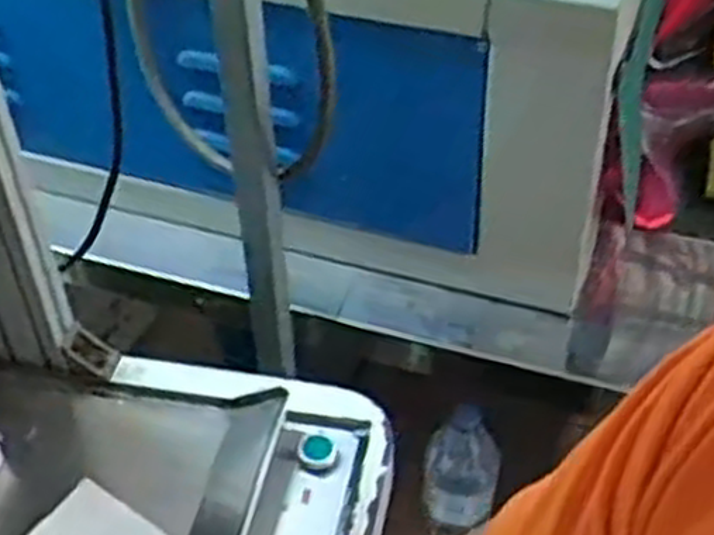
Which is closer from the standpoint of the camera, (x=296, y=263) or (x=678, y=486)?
(x=678, y=486)

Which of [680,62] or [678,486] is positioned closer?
[678,486]

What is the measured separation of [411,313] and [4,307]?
41.7cm

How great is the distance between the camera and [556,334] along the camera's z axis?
1016 mm

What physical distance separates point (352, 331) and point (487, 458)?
9.84 inches

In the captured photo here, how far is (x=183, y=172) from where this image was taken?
1.092 m

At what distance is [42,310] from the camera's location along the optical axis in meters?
0.797

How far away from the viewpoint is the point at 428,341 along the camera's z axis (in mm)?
1037

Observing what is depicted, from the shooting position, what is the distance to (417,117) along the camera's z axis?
94.8cm

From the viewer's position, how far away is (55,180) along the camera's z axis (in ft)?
3.750

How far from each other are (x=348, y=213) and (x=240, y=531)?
1.235 feet

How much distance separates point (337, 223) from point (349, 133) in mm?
118

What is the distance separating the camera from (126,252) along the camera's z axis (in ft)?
3.835

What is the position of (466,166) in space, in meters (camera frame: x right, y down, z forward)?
(0.106, -0.097, 0.996)

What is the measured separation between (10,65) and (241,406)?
1.597 feet

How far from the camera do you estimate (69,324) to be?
817 mm

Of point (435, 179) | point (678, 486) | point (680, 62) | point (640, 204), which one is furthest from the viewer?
point (680, 62)

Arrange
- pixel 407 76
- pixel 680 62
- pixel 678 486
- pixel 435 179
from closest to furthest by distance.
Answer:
pixel 678 486 < pixel 407 76 < pixel 435 179 < pixel 680 62

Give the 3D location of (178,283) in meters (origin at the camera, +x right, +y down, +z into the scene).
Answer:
(-0.187, 0.017, 1.087)

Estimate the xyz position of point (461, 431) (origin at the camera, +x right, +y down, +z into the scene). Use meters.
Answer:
(0.118, 0.186, 1.181)

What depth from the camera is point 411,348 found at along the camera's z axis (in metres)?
1.043

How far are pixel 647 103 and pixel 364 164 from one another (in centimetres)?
39.4
